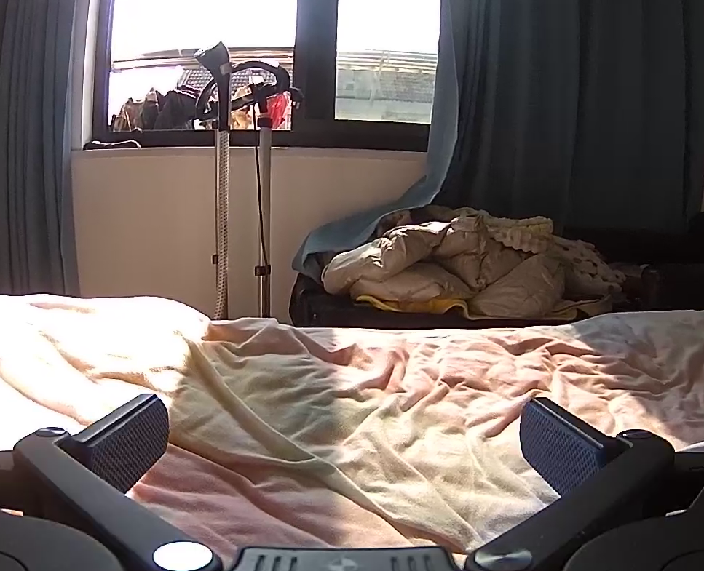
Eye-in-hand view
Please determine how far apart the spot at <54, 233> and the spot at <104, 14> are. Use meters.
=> 0.86 m
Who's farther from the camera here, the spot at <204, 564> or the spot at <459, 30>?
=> the spot at <459, 30>
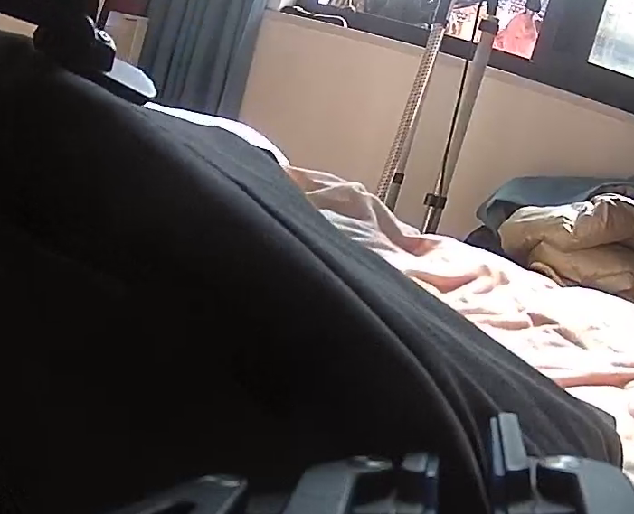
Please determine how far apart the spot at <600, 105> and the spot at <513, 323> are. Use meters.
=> 1.40 m
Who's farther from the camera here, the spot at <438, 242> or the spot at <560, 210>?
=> the spot at <560, 210>
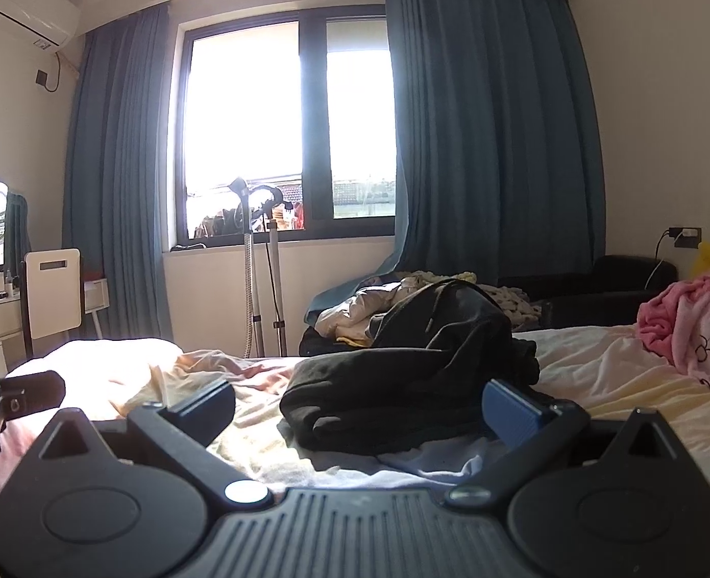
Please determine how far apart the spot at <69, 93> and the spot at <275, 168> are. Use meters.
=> 1.52 m
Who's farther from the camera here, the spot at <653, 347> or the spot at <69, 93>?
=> the spot at <69, 93>
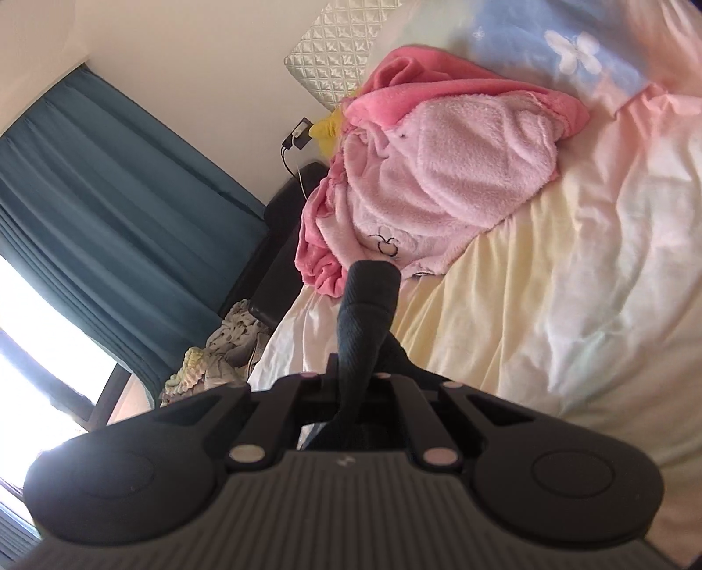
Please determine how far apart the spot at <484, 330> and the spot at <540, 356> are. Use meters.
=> 0.07 m
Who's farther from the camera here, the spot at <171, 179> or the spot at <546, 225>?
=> the spot at <171, 179>
